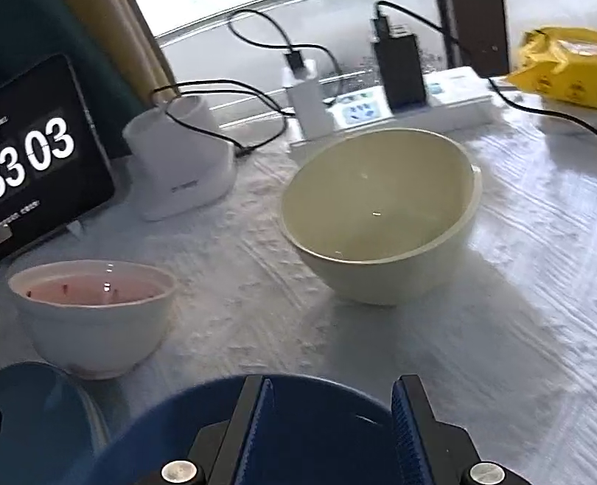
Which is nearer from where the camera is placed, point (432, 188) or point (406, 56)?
point (432, 188)

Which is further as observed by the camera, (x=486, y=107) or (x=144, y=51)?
(x=144, y=51)

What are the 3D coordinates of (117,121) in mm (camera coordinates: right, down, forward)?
(-202, -135, 467)

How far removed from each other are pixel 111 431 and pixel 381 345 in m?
0.189

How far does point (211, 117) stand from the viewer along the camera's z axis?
0.421 metres

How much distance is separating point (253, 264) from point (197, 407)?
0.173 metres

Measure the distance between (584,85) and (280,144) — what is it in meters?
0.288

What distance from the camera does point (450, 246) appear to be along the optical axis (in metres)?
0.221

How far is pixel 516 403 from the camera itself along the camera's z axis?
206mm

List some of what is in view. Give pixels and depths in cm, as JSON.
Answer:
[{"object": "cream bowl", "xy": [382, 220], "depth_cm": 31.3}]

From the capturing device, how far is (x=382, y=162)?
0.983 ft

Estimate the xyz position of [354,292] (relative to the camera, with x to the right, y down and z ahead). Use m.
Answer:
(0.032, 0.028, 0.254)

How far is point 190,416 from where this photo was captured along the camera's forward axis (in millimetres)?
174

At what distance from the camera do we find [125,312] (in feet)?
0.811

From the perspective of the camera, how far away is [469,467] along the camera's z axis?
7.5 centimetres

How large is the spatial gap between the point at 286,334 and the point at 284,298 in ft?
0.096

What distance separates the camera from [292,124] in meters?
0.417

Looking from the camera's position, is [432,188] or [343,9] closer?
[432,188]
